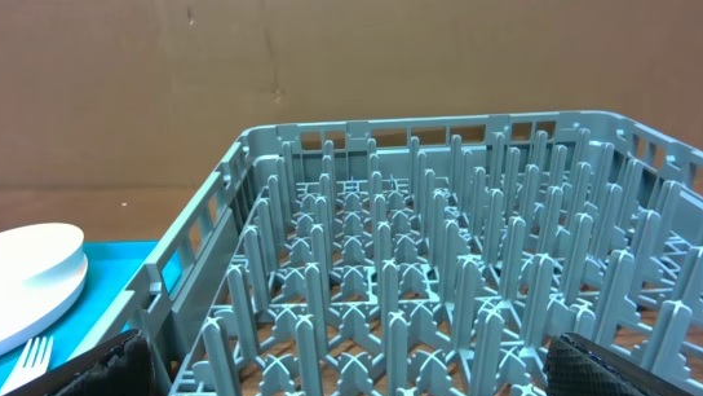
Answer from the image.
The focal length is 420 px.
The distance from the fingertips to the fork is 35.2 cm.
